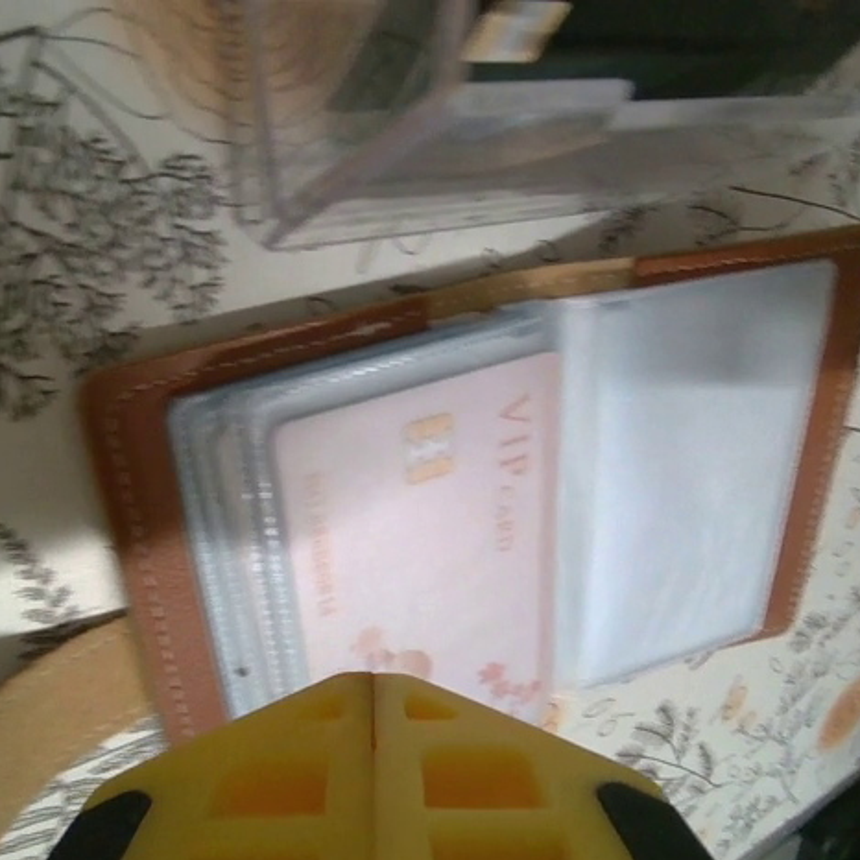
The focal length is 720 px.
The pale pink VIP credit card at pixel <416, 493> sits 1.6 inches from the gripper's fingertips.
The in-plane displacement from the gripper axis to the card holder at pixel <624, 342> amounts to 1.9 inches to the right and 1.2 inches up.
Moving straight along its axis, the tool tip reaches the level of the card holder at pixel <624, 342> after 2.4 inches.
